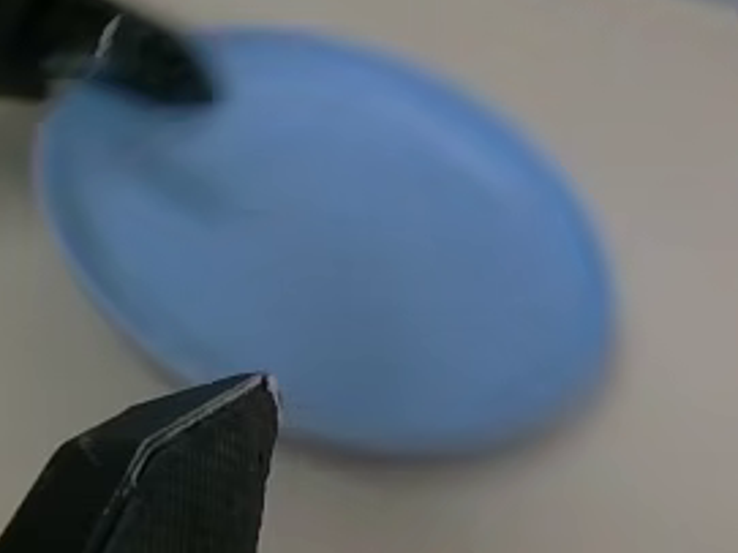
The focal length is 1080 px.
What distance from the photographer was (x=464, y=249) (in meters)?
0.401

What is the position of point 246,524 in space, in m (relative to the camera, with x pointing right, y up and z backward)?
(-0.010, -0.022, -0.095)

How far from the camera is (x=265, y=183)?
0.399 m

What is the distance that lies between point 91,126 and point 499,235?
14.8 cm

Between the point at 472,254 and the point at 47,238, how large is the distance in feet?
0.472

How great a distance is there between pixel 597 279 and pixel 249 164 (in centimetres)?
13.5

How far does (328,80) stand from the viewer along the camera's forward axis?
44.9cm

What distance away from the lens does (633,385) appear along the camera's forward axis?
1.211 ft

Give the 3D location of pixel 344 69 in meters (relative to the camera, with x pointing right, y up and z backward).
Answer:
(-0.008, 0.084, -0.452)

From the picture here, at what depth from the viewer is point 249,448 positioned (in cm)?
9.6

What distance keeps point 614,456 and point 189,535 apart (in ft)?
0.906

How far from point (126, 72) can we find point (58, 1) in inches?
1.44

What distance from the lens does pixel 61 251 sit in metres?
0.346

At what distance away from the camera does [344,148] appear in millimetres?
432

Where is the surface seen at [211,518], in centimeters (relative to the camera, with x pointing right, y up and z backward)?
(-1.2, -1.9, -8.6)

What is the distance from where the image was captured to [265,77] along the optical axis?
441mm

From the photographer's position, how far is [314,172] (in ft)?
1.357
